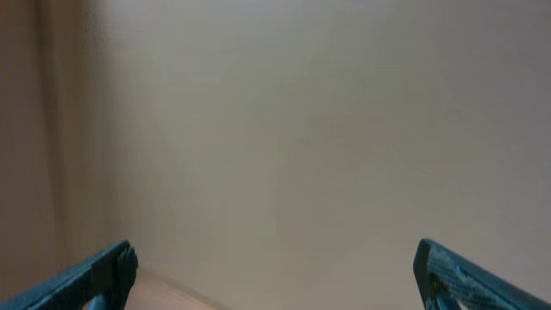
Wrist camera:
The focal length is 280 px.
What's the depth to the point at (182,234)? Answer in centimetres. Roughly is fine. approx. 67 cm
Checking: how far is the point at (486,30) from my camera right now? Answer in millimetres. approx. 357 mm
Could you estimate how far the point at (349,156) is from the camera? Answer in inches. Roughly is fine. approx. 19 in
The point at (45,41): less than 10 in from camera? no
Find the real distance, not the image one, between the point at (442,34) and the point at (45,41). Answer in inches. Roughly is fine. approx. 25 in
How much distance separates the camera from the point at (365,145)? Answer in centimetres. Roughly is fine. approx. 46 cm
